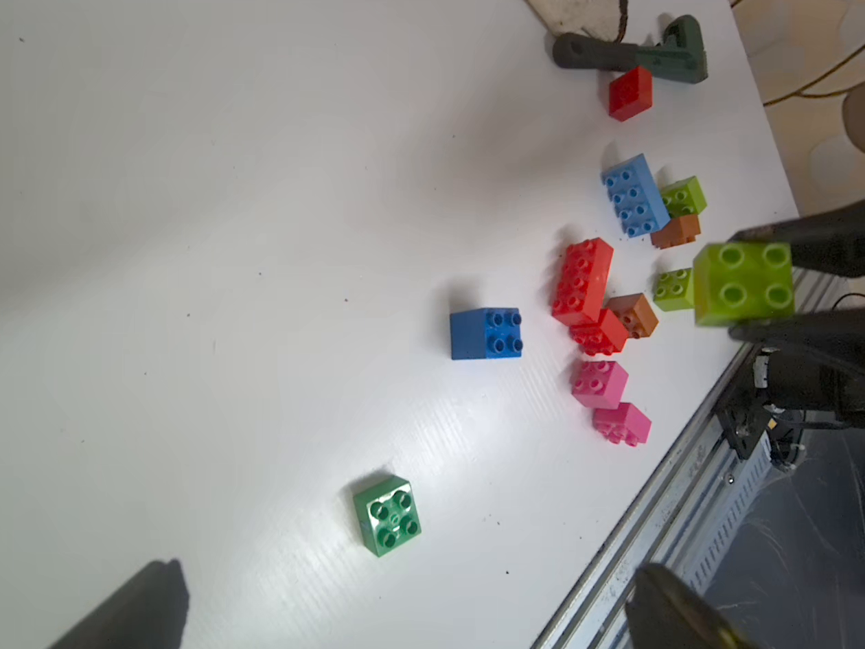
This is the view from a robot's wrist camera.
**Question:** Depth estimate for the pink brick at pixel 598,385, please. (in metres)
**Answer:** 0.363

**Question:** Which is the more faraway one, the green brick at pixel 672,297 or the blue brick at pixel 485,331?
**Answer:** green brick

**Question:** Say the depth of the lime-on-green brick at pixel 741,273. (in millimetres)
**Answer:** 208

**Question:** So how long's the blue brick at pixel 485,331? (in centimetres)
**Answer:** 4.6

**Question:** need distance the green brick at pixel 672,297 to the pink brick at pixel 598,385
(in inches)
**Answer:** 5.5

